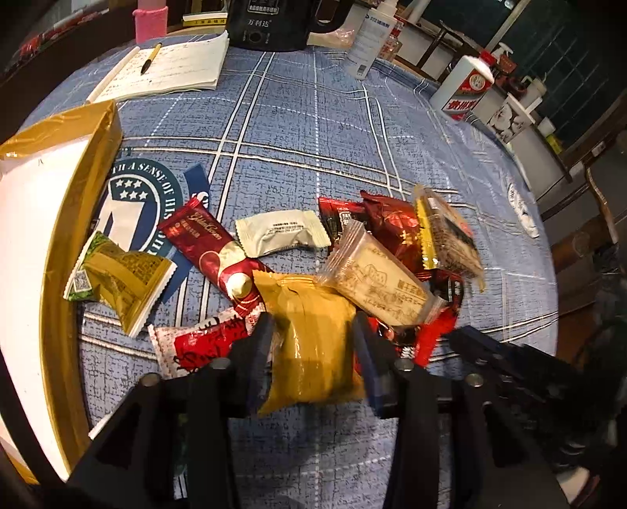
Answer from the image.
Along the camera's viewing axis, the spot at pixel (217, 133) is 181 mm out.
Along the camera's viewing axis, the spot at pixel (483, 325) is 190 mm out.
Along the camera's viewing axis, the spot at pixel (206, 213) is 146 mm out.
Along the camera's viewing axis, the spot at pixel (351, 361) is 108 mm out.
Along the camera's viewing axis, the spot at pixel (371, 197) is 178 mm out.
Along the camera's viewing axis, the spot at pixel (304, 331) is 99 mm out.
